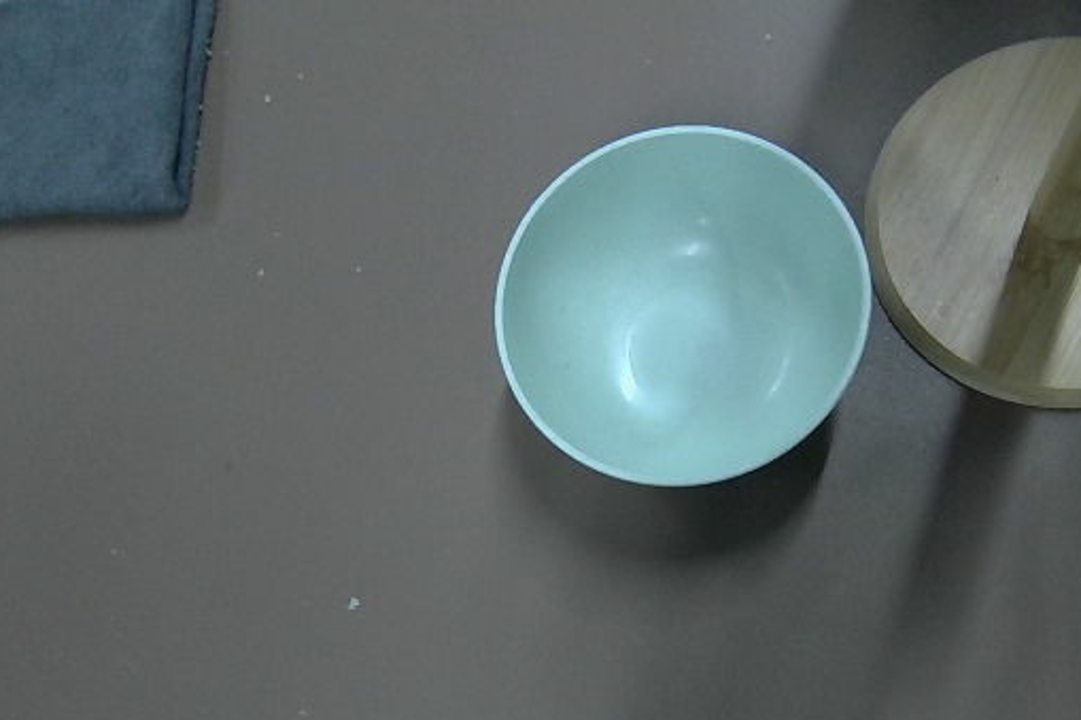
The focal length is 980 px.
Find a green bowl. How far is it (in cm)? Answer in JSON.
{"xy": [684, 300], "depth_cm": 39.5}
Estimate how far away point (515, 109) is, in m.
0.433
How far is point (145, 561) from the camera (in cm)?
42.2
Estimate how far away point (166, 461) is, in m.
0.429
